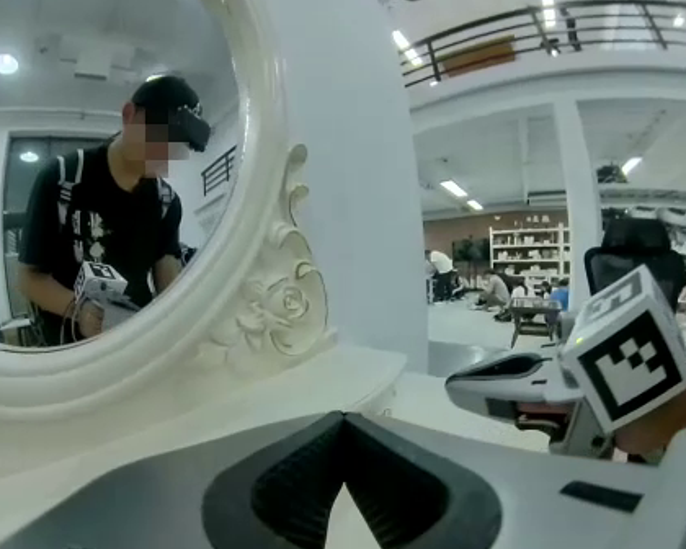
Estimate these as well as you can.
I'd like to know which is nearer the camera: point (510, 231) or point (330, 371).
Point (330, 371)
Between point (482, 111) and point (302, 92), how far is it? A rough figure will do.
2661 mm
From the camera's point of view, is point (322, 79) or point (201, 371) farther away?
Point (322, 79)
Which of point (482, 111) and point (302, 92) is the camera farther from?
Point (482, 111)
Now find how far point (330, 371) is from point (231, 147). A rough figure will do.
329 mm
If I'm looking through this camera, how far away is point (231, 147)? A rough figure will do.
296 mm
